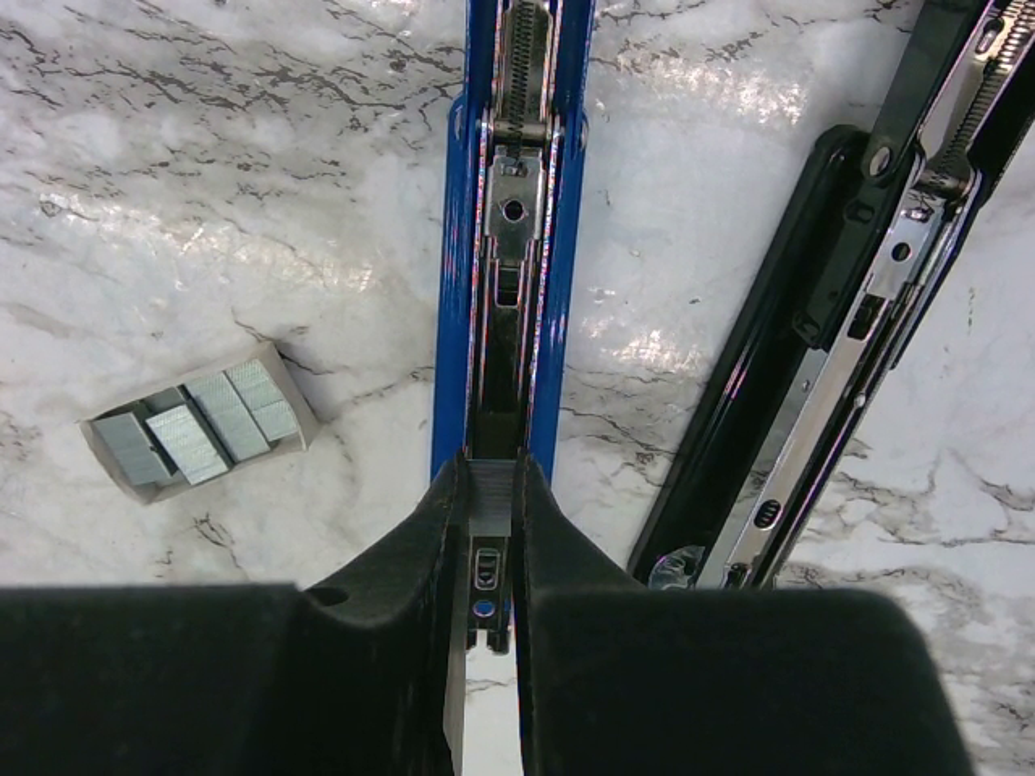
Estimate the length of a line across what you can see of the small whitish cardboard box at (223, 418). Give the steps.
Real size ~ 5.8 cm
Edges: (100, 464), (297, 391)
Size in the image = sqrt((297 - 100)**2 + (464 - 391)**2) = 210 px
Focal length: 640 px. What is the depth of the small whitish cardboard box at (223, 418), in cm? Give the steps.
Depth = focal length * real size / size in the image = 640 * 5.8 / 210 = 17.7 cm
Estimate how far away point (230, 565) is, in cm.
20.6
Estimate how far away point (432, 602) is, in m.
0.07
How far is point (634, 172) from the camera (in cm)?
15.4
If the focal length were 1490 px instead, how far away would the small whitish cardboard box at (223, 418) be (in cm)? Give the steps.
Depth = focal length * real size / size in the image = 1490 * 5.8 / 210 = 41.2 cm
